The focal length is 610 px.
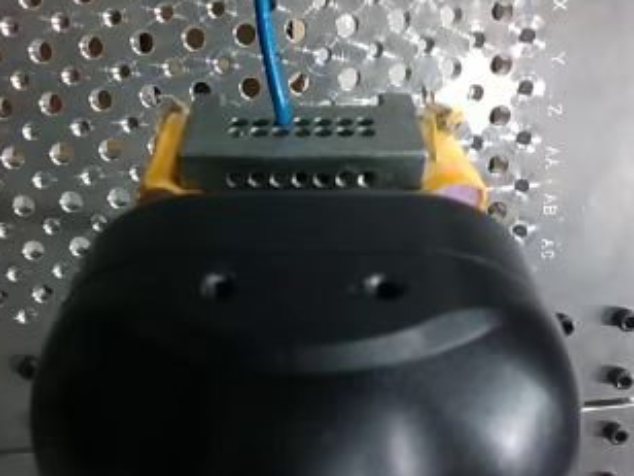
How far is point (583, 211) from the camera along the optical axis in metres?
0.277

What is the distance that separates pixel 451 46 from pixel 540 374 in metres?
0.201

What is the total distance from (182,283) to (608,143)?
24.2cm

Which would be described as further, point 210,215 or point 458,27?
point 458,27

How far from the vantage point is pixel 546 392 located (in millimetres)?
77

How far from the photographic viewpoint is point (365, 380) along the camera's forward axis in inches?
2.66

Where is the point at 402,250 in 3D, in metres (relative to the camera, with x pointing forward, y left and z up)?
(0.084, -0.011, -0.002)

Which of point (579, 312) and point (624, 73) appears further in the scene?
point (579, 312)

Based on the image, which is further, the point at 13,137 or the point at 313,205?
the point at 13,137

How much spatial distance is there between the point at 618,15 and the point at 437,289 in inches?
8.93

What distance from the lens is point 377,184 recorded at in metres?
0.124

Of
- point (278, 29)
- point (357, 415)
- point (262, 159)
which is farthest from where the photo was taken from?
point (278, 29)

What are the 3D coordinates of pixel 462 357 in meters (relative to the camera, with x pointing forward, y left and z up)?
(0.073, -0.017, -0.014)

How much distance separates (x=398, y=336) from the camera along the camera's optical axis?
7.1 centimetres

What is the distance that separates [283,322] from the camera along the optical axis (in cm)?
7.2

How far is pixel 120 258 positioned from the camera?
0.274 ft

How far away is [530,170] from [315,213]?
203mm

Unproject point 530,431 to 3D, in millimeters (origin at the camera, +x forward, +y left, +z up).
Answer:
(74, -25, -23)

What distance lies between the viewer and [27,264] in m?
0.267

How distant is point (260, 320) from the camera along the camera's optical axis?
72 millimetres

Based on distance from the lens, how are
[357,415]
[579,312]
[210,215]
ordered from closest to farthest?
[357,415]
[210,215]
[579,312]

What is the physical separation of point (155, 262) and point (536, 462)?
0.053 meters

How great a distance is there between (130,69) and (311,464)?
218mm
